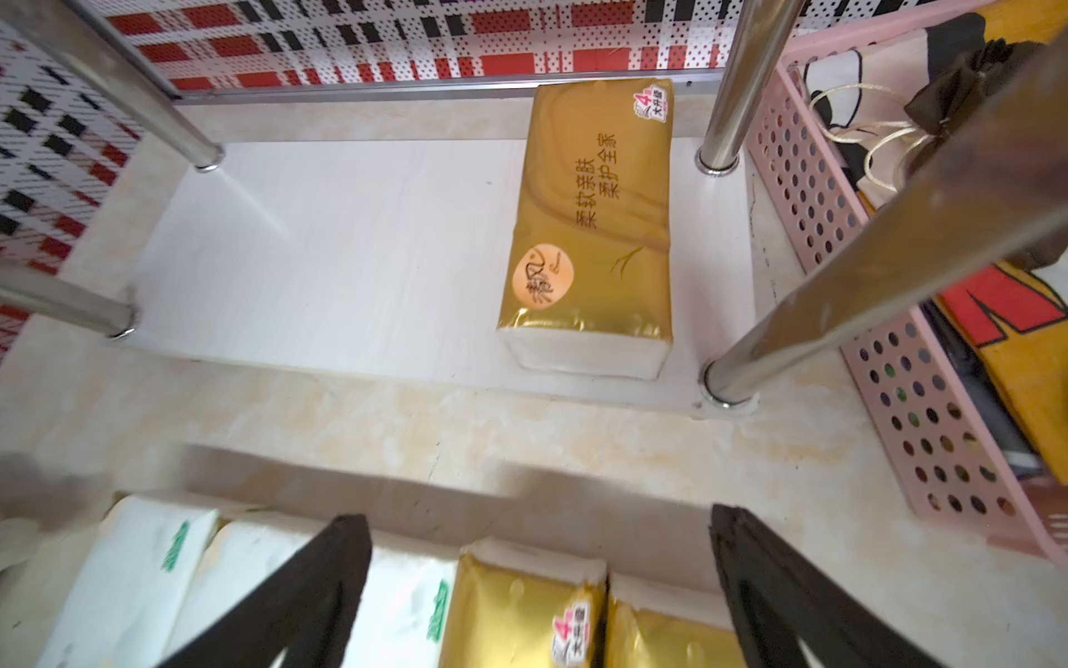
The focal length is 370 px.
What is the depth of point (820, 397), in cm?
27.7
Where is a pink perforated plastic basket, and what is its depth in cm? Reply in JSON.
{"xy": [962, 488], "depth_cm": 20.6}
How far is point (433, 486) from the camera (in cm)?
29.3
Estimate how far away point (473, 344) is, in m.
0.257
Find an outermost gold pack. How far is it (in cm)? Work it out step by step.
Position in the image: (591, 242)
Endpoints: (519, 197), (668, 213)
Size in the image = sqrt((668 - 519)^2 + (213 - 197)^2) = 150 px
True size: about 7.8 cm
Depth = focal length * true size / size in the image = 370 * 7.8 / 150 = 19.2 cm
